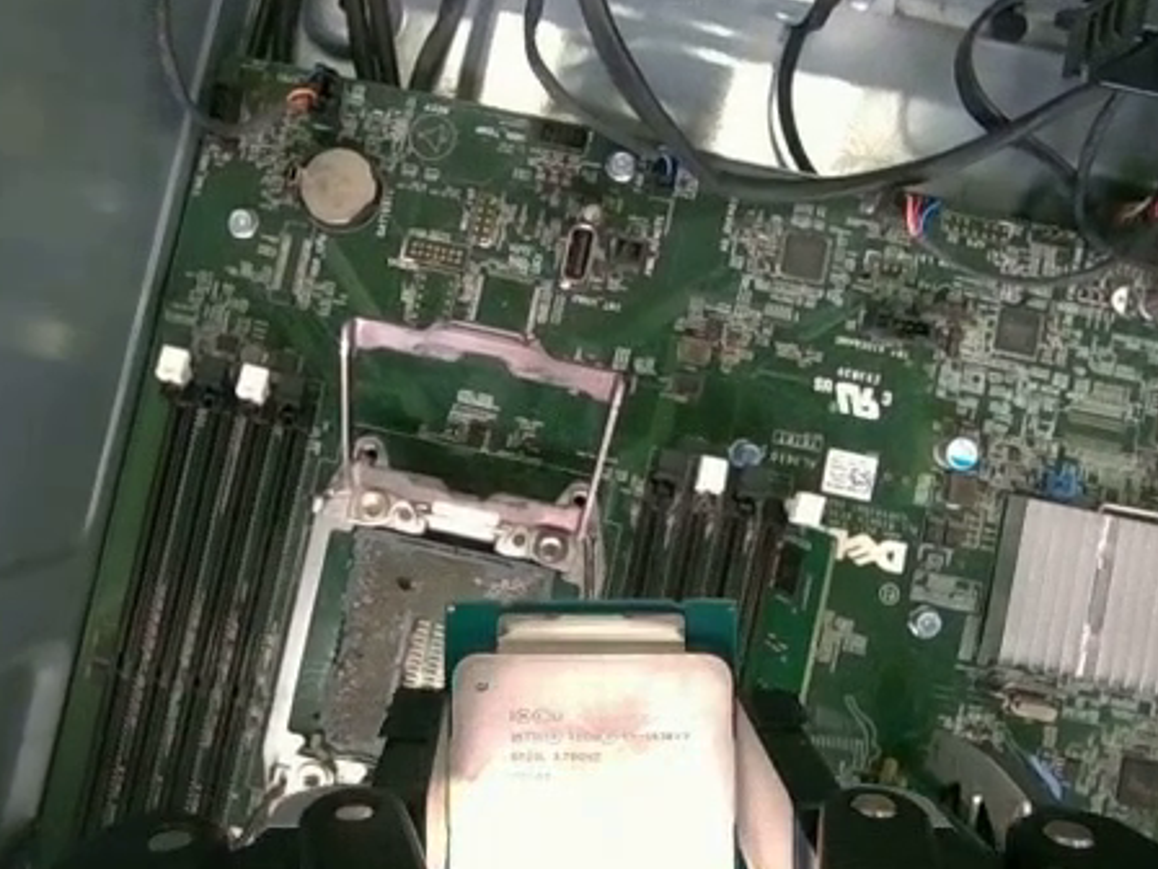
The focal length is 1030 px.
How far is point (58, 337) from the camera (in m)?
0.23
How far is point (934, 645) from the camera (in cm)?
26.0
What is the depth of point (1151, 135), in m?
0.28
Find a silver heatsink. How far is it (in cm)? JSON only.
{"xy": [1094, 585], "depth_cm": 25.0}
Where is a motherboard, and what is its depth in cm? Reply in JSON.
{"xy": [996, 515], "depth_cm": 26.2}
